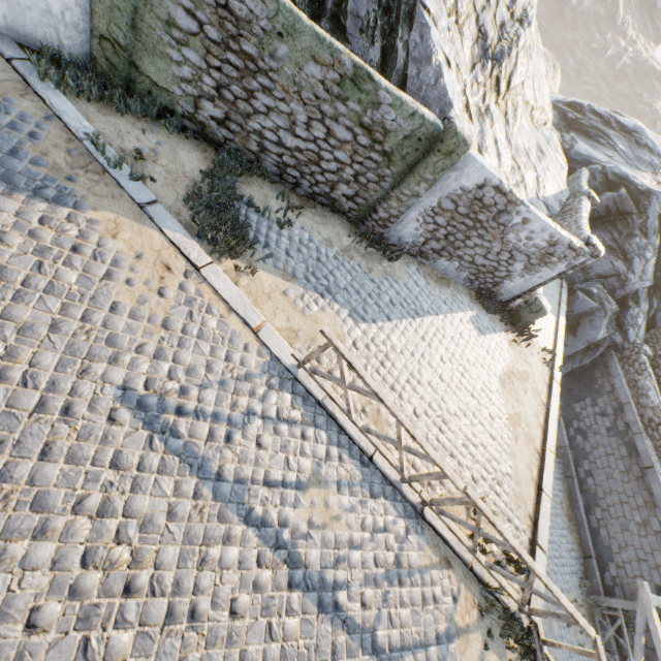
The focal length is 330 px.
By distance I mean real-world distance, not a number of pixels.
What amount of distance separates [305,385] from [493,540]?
417 centimetres

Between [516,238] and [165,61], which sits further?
[516,238]

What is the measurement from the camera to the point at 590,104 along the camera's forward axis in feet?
75.3

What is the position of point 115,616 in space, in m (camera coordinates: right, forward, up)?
(-2.28, 3.51, -3.03)

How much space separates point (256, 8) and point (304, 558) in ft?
28.1

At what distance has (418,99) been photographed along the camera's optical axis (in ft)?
26.7

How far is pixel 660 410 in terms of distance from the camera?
14469 mm

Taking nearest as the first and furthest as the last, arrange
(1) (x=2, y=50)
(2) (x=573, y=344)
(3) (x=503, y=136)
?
(1) (x=2, y=50), (3) (x=503, y=136), (2) (x=573, y=344)

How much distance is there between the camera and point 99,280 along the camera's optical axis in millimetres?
4840

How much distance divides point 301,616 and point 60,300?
535 cm

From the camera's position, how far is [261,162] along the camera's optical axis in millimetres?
7598

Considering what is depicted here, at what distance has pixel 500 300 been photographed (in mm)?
11484

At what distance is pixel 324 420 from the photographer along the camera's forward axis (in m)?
5.91

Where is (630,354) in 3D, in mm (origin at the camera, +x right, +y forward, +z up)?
(14851, 16359, -1201)

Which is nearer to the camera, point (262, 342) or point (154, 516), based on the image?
point (154, 516)

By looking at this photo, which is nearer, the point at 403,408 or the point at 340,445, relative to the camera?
the point at 340,445

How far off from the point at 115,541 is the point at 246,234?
5098mm

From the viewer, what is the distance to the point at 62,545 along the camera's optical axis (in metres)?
3.51

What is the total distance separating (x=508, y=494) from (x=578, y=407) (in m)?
12.4

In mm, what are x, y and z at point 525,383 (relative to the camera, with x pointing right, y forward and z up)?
(6171, 10477, -1686)

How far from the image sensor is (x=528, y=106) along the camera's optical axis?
16719 millimetres

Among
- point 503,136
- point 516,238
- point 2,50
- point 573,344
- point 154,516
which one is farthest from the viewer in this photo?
point 573,344

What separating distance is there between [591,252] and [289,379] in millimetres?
9597
